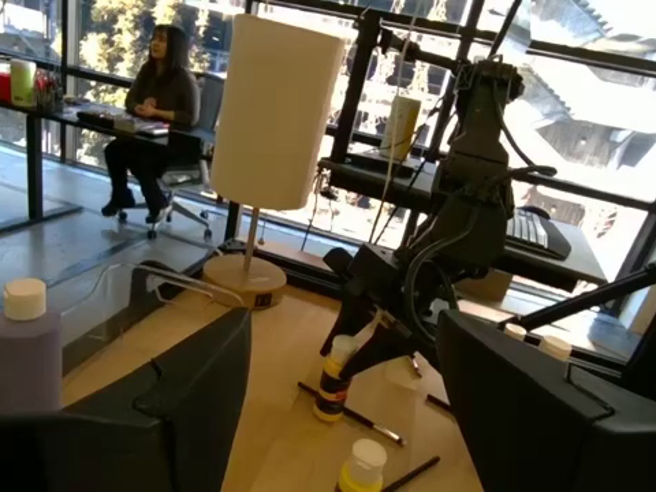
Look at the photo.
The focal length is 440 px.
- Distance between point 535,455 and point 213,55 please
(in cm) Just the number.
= 371.1
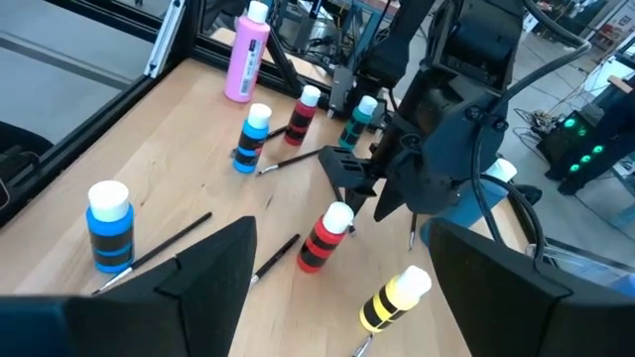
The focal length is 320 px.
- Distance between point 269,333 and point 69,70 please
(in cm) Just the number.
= 198.2
